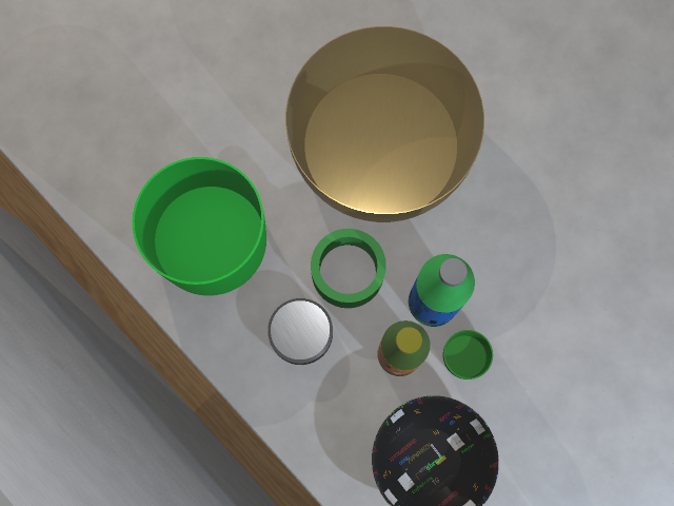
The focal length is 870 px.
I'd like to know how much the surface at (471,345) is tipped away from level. approx. 1°
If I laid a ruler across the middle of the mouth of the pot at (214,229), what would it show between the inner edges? approx. 15.8 cm
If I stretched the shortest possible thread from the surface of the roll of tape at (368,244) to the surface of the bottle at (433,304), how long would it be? approx. 3.9 cm
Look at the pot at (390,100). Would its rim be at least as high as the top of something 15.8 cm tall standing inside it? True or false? false
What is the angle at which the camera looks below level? approx. 77°
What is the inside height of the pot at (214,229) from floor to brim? approx. 10.4 cm
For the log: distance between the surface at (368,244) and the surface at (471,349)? approx. 19.7 cm
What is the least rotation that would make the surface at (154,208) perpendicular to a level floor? approx. 3°
